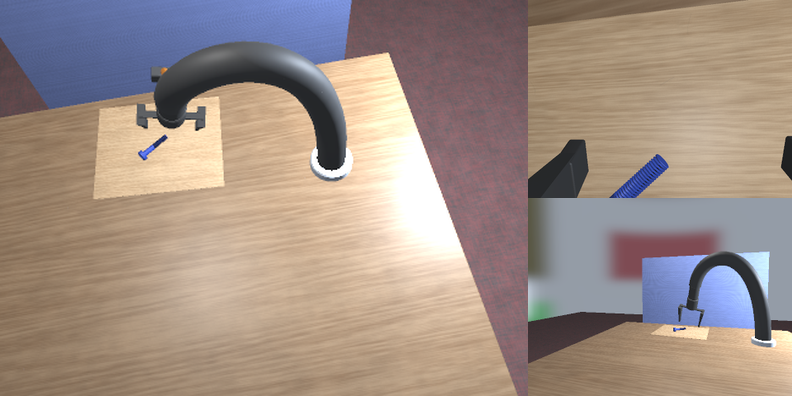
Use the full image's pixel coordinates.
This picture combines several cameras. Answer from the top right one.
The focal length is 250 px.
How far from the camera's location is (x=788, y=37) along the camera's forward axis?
6.56 inches

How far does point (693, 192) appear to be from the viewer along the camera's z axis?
0.552 feet

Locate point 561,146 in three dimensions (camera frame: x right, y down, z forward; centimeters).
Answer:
(-7.4, 3.6, 19.1)

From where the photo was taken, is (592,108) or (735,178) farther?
(592,108)

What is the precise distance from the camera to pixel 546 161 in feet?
0.63

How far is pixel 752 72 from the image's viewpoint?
0.17 m

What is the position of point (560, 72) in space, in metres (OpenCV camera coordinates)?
(-0.077, -0.020, 0.198)

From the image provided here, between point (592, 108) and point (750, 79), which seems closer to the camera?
point (750, 79)

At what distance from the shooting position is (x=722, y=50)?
0.17 meters

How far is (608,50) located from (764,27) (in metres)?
0.11

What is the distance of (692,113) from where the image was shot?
174mm

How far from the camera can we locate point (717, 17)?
0.583 ft

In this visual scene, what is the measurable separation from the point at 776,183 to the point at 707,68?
8.6cm

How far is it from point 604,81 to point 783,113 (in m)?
0.12

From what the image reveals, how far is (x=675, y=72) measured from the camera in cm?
17.9

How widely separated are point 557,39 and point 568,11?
0.02 m
